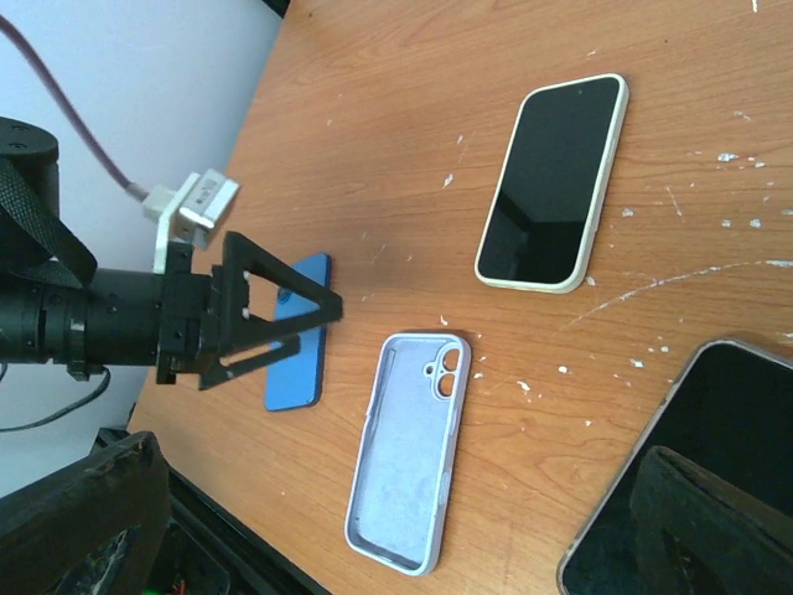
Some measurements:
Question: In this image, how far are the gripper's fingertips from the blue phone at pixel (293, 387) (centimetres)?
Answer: About 35 centimetres.

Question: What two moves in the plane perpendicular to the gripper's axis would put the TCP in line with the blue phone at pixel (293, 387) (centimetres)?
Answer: Left: 10 centimetres, then down: 20 centimetres.

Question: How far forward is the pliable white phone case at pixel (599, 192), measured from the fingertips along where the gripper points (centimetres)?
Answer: About 22 centimetres.

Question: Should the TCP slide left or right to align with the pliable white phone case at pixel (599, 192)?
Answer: Right.

